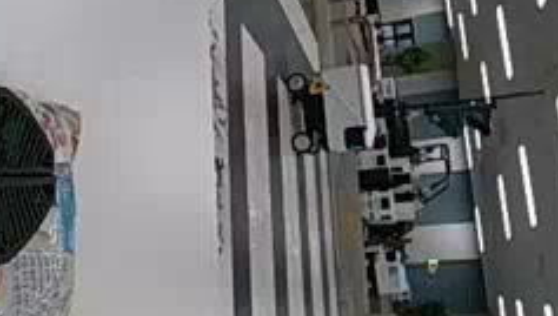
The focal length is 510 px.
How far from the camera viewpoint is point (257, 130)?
11.934 feet

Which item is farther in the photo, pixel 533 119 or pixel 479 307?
pixel 479 307

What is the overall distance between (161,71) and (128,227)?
0.172 meters

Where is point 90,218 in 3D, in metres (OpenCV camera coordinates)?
(-0.138, 0.044, 0.359)

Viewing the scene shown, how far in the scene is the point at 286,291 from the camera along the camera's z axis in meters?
3.930

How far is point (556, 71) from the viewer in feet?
20.822

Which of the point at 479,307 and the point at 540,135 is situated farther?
the point at 479,307

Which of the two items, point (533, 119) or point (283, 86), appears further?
point (533, 119)

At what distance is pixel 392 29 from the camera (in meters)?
15.654

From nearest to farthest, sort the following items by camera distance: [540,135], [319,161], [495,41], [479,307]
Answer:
[319,161], [540,135], [495,41], [479,307]

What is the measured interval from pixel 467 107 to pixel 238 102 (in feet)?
13.047

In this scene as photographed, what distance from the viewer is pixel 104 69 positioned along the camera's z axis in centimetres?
40.4

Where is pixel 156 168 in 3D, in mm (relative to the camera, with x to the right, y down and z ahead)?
(-116, 10, 470)

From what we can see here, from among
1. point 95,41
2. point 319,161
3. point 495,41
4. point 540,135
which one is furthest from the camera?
point 495,41

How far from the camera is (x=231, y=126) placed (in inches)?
122.06

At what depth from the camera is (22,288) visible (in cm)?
21.6

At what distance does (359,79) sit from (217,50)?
1.952 m

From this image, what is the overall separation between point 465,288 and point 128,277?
15.187 metres

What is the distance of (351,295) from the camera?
684.3cm

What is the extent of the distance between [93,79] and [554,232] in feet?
25.335

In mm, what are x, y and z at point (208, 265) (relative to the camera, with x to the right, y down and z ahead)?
(-79, 119, 558)

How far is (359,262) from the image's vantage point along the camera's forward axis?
7637mm

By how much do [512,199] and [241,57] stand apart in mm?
7586
